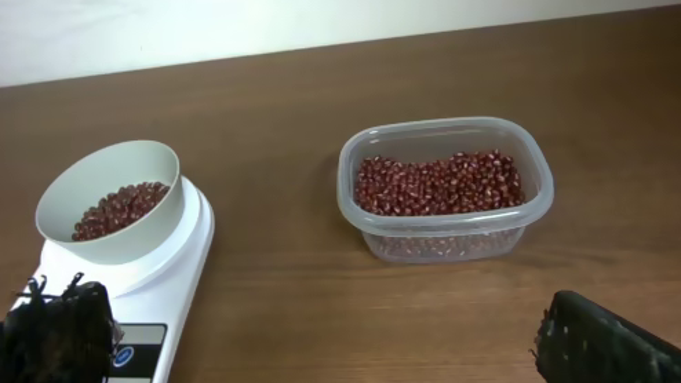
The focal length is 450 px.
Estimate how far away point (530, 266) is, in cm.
35.7
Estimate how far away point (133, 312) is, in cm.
35.2
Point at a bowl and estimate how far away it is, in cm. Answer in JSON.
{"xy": [133, 161], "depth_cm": 42.3}
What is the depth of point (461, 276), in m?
0.36
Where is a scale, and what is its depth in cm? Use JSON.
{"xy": [150, 284], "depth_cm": 36.6}
